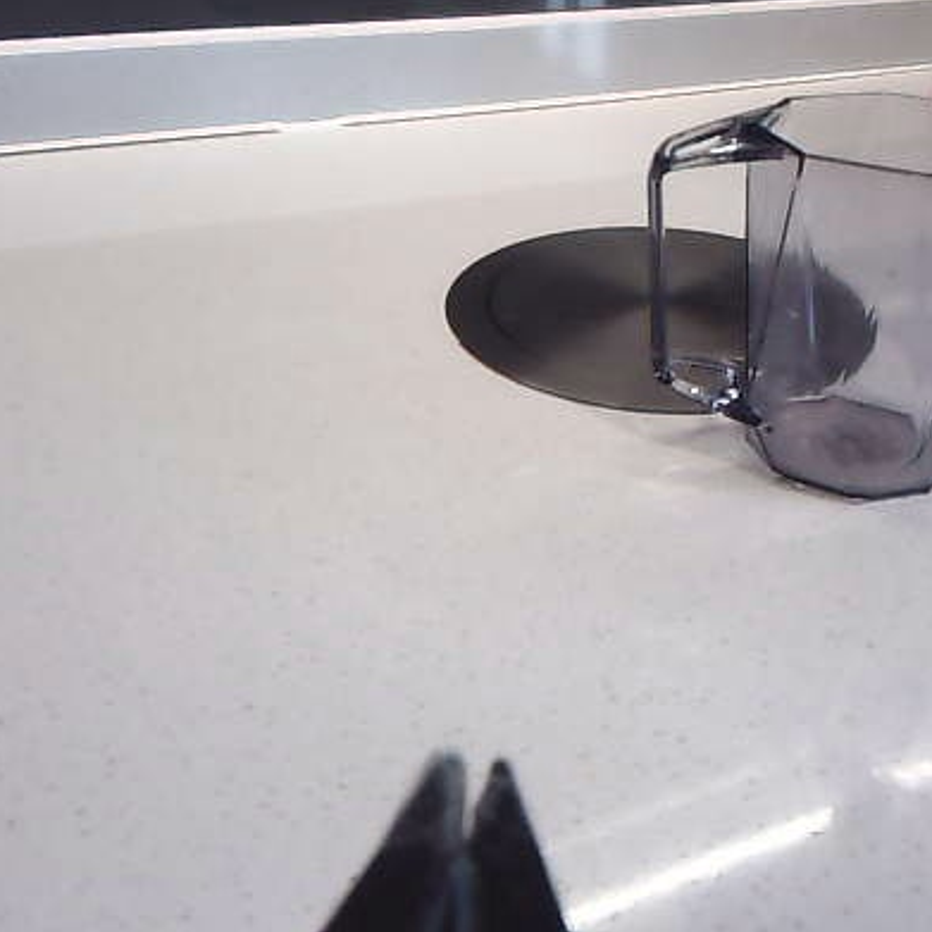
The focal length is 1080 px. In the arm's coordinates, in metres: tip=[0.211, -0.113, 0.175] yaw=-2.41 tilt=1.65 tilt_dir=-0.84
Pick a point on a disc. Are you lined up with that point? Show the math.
Disc: pixel (563, 308)
Going straight down, the gripper lands: below the picture
Offset right in the picture ≈ 0.000 m
Offset up in the picture ≈ 0.331 m
Picture right, in the arm's axes = (cos(yaw), sin(yaw)) = (cos(-2.41), sin(-2.41)) = (-0.744, -0.668)
Picture up, in the arm's axes = (-sin(yaw), cos(yaw)) = (0.668, -0.744)
Move = offset right × picture right + offset up × picture up = 0.000 × (-0.744, -0.668) + 0.331 × (0.668, -0.744) = (0.221, -0.246) m
New position = tip + move = (0.211, -0.113) + (0.221, -0.246) = (0.432, -0.359) m
Length of the move = √(0.221² + (-0.246)²) = 0.331 m
Lined up (within 0.02 m)? 0.331 ≥ 0.02, so no
